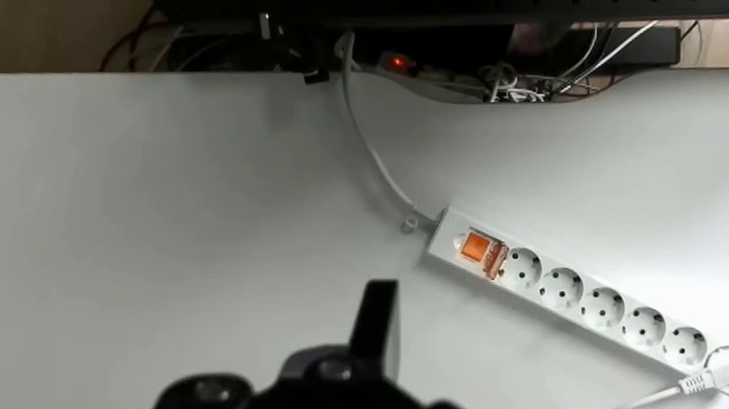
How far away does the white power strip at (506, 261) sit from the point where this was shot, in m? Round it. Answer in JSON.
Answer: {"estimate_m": 0.64}
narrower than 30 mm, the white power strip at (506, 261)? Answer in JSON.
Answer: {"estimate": false}
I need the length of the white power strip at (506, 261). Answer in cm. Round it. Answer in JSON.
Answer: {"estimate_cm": 28}
